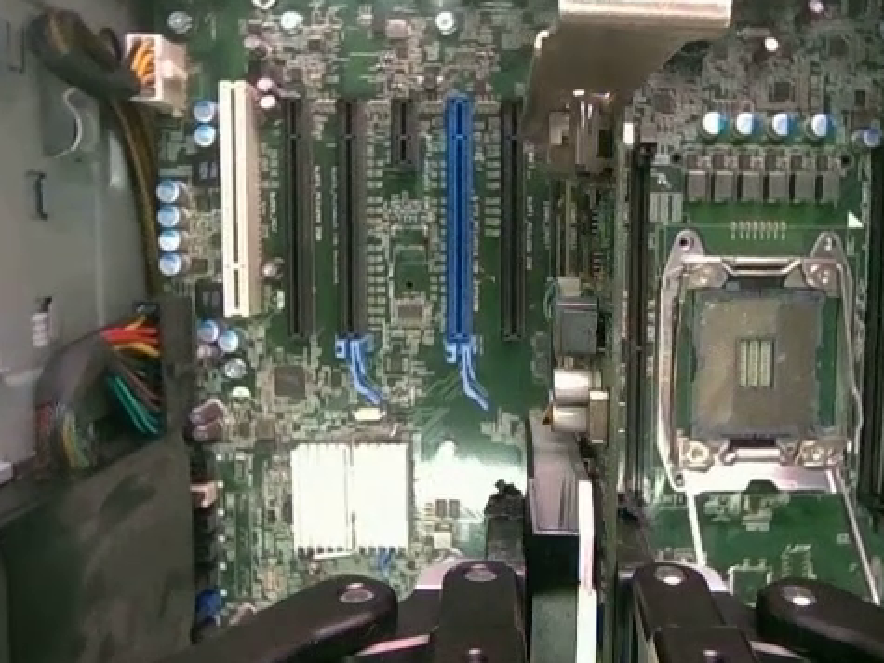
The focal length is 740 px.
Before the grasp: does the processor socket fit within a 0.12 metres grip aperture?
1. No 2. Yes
2
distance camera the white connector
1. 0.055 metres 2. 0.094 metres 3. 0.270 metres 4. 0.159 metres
3
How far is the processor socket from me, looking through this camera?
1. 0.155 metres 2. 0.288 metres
2
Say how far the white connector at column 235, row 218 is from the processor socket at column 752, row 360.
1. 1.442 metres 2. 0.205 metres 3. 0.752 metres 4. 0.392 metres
2
